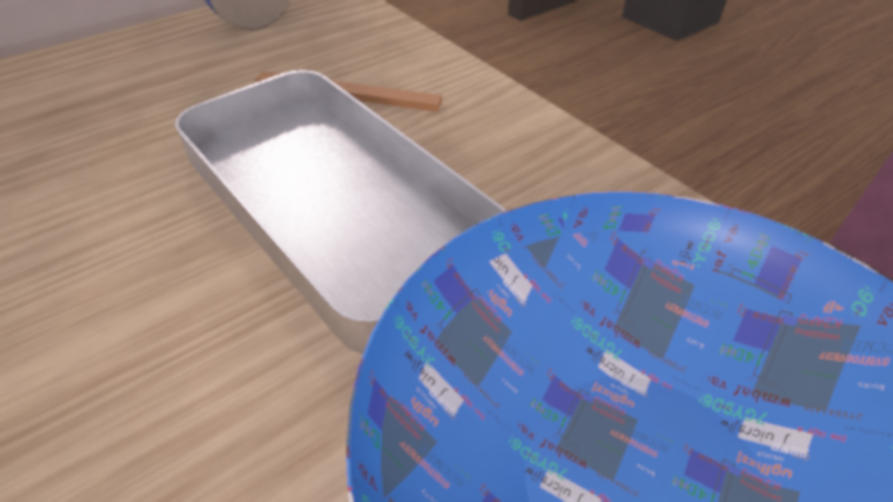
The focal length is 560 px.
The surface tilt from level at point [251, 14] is 90 deg.
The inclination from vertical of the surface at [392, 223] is 90 deg.
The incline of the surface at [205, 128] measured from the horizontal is 89 deg.
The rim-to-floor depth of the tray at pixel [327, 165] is 1.1 in.
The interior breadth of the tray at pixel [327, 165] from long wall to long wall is 4.5 in.
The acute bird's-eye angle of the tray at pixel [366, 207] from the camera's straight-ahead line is 39 deg.
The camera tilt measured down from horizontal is 46 deg.
